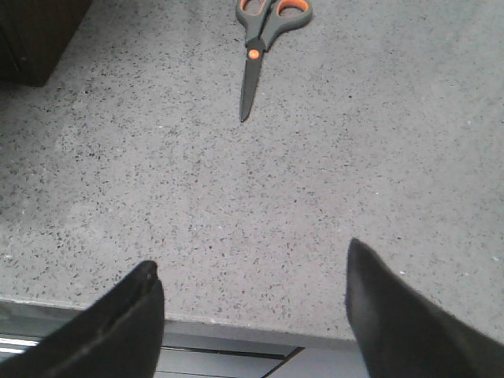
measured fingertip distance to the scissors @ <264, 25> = 0.337 m
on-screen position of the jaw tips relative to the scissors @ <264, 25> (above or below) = below
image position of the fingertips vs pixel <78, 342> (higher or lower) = higher
